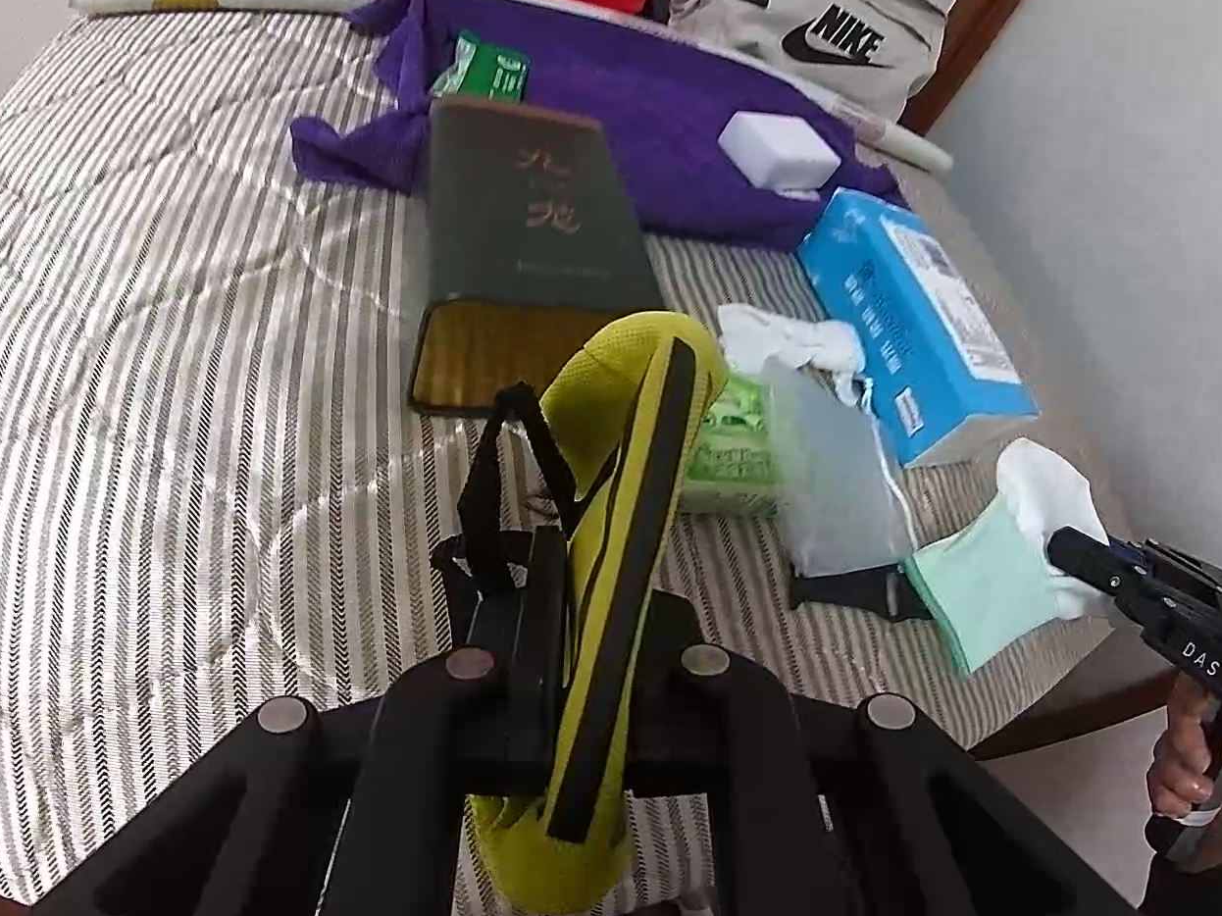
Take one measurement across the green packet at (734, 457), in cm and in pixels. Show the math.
Physical size ~ 5.4 cm
Opposite edges: (725, 514), (748, 379)
Apparent size = sqrt((748 - 725)**2 + (514 - 379)**2) = 137 px
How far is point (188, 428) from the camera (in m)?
0.173
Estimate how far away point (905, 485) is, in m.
0.280
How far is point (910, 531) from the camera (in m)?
0.262
